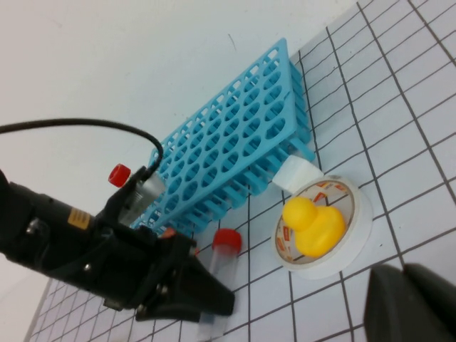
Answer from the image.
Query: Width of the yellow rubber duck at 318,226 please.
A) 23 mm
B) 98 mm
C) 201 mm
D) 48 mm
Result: D
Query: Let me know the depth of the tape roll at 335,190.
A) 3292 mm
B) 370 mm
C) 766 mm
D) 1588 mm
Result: B
